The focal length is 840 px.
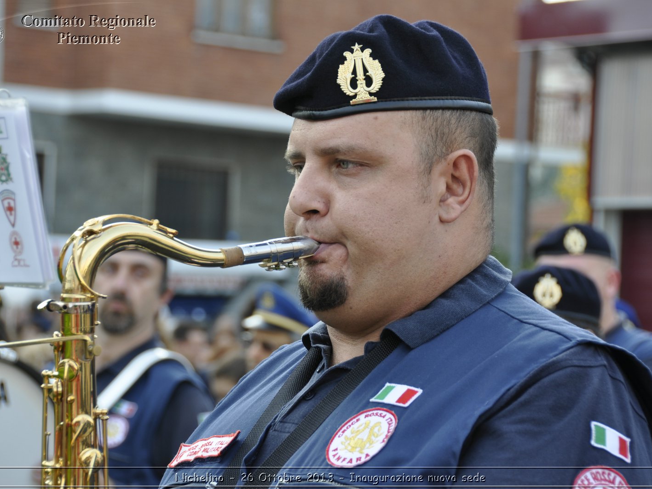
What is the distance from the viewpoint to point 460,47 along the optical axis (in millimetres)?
2166

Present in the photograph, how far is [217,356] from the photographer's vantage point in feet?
29.6

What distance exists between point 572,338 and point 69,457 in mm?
1318

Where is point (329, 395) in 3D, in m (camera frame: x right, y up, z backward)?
(0.01, -0.37, -2.05)

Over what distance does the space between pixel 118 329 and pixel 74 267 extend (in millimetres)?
2670

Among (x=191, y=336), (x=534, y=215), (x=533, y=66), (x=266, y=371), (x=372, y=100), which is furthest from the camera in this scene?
(x=534, y=215)

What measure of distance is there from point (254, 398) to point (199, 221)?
42.7 ft

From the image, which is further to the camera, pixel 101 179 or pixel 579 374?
pixel 101 179

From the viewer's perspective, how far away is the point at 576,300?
160 inches

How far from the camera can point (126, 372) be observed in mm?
4553

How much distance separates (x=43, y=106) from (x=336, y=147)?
11.9 metres

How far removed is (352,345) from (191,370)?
2.87 metres

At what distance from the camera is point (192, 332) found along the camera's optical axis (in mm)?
9806

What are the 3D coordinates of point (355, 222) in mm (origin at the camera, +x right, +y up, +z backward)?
(71, 52, -2019)

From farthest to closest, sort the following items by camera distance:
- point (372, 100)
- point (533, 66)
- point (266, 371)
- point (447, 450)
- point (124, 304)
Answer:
point (533, 66), point (124, 304), point (266, 371), point (372, 100), point (447, 450)

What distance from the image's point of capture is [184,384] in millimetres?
4426

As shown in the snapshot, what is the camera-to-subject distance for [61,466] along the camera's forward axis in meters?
2.21

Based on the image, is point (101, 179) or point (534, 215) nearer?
point (101, 179)

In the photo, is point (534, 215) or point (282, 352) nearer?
point (282, 352)

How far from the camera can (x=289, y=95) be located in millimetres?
2172

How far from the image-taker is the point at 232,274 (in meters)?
15.0

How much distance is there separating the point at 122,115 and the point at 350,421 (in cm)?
1227

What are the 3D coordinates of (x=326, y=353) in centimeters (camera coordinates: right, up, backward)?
(0, -29, -228)
